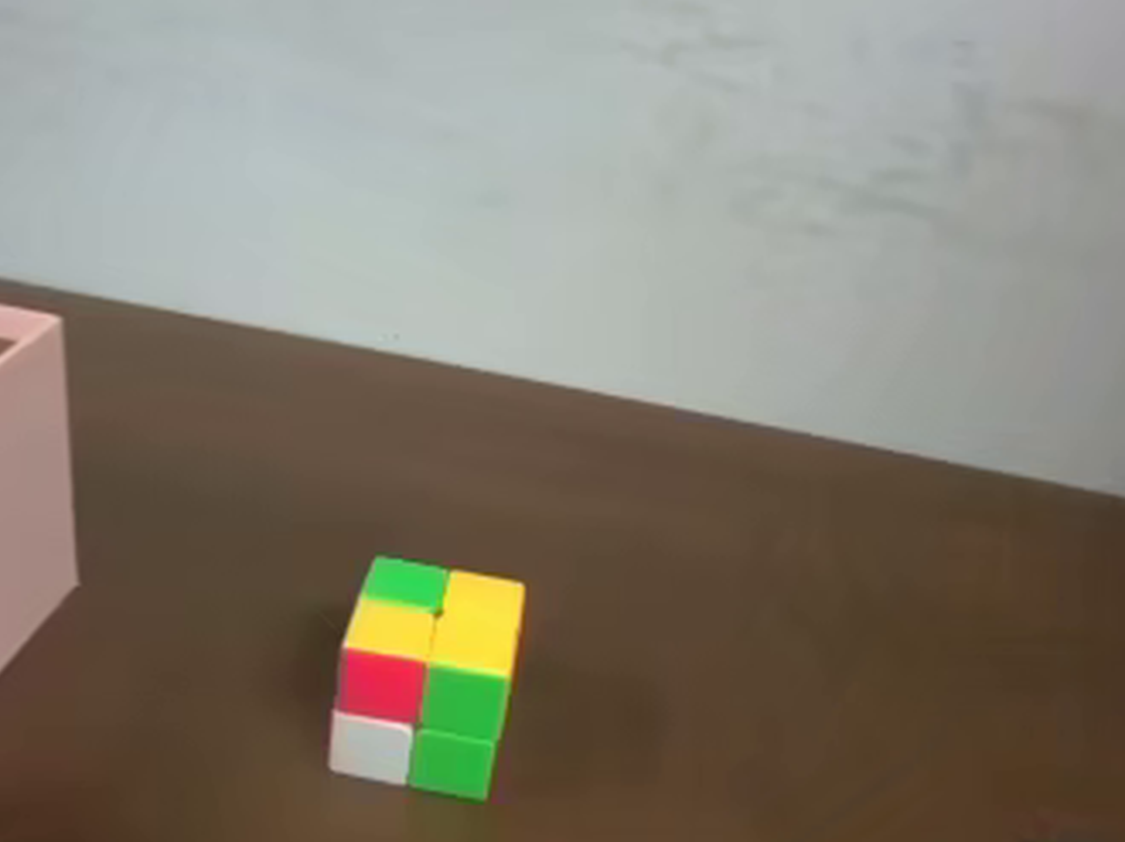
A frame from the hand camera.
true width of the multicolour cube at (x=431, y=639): 2.0 inches
